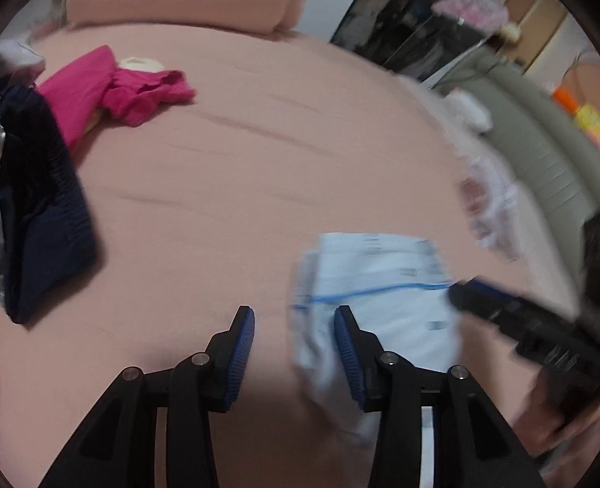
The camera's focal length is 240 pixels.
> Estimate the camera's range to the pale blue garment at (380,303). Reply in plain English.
The pale blue garment at (380,303) has a depth from the camera of 4.8 inches.
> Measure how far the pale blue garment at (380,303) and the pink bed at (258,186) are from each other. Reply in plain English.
The 3D distance between the pale blue garment at (380,303) and the pink bed at (258,186) comes to 4.8 inches.
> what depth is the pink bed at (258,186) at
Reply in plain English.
Relative to the camera, the pink bed at (258,186) sits at a depth of 7.2 inches.
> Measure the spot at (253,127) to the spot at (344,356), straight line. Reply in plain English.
The spot at (253,127) and the spot at (344,356) are 8.6 inches apart.
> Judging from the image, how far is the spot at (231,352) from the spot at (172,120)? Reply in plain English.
The real-world distance between the spot at (231,352) and the spot at (172,120) is approximately 8.2 inches.
